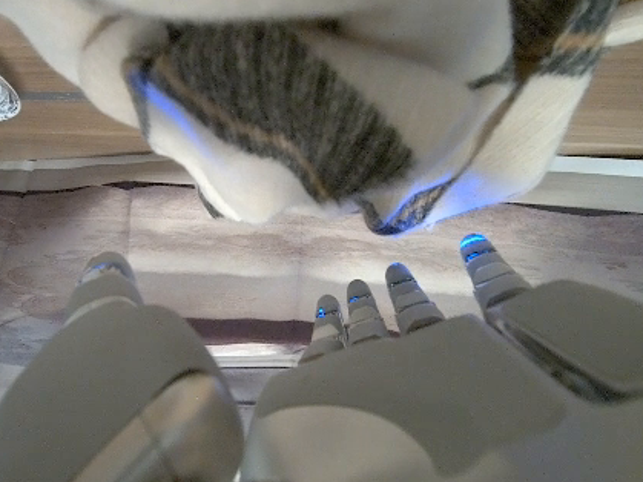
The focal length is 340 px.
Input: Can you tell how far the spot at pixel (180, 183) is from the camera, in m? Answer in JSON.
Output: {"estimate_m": 0.432}
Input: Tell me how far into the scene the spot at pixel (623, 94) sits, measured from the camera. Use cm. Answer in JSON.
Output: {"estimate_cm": 30.6}
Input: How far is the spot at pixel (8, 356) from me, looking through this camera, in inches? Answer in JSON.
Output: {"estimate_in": 16.6}
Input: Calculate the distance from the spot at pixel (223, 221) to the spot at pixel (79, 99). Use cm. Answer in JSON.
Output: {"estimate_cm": 20.2}
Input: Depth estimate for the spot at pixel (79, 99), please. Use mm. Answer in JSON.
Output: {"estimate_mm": 305}
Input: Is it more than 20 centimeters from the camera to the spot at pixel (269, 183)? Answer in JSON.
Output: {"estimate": false}
